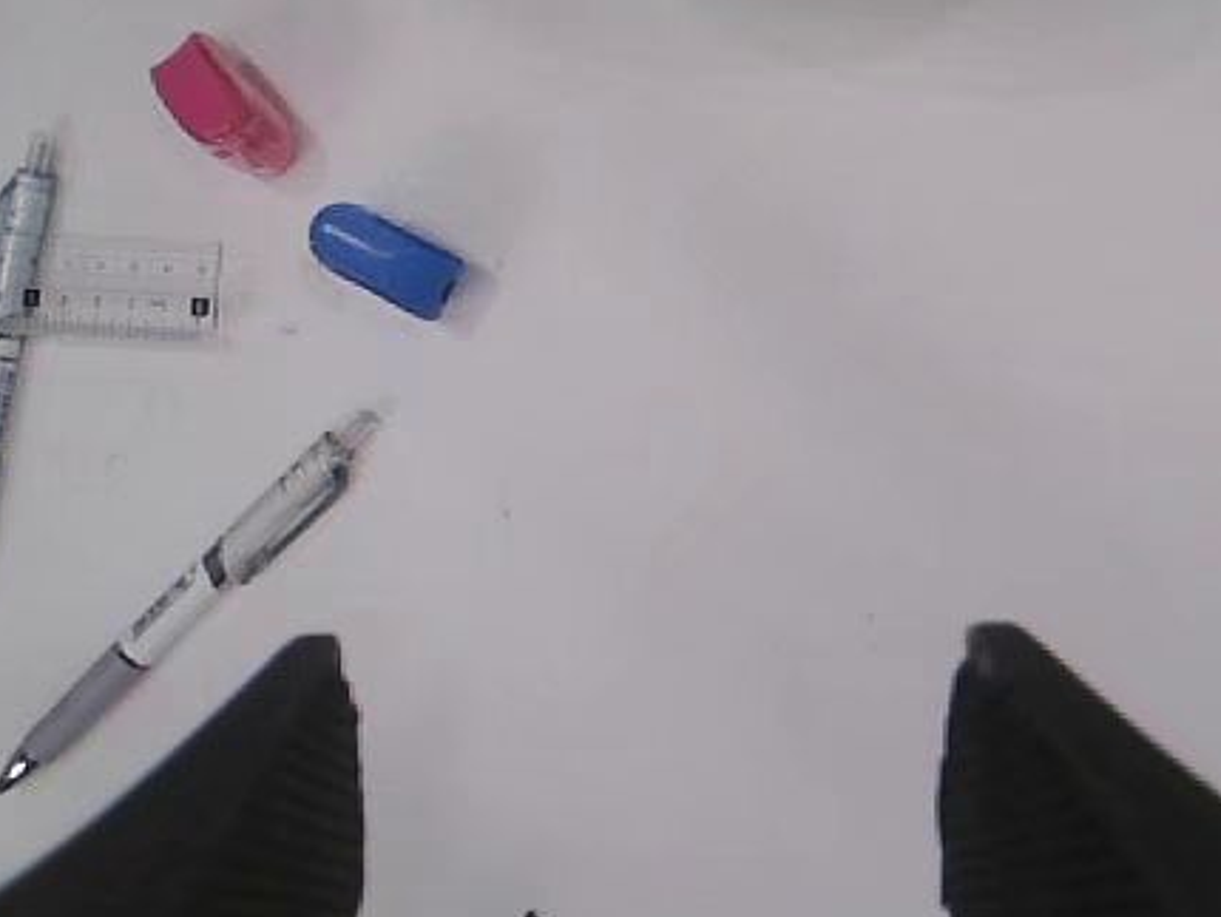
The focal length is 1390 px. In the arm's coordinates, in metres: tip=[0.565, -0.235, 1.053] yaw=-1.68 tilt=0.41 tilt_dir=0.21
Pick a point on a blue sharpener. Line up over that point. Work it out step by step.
Blue sharpener: pixel (376, 254)
Going straight down, the gripper lands at: (756, 434)
Error right in the picture ≈ -0.098 m
Error up in the picture ≈ 0.050 m
Picture right, in the arm's axes = (cos(yaw), sin(yaw)) = (cos(-1.68), sin(-1.68)) = (-0.109, -0.994)
Picture up, in the arm's axes = (-sin(yaw), cos(yaw)) = (0.994, -0.109)
Move = error right × picture right + error up × picture up = -0.098 × (-0.109, -0.994) + 0.050 × (0.994, -0.109) = (0.060, 0.092) m
Target = tip + move = (0.565, -0.235) + (0.060, 0.092) = (0.625, -0.143) m
Length of the move = √(0.060² + 0.092²) = 0.110 m
Already lined up (within 0.02 m)? 0.110 ≥ 0.02, so no
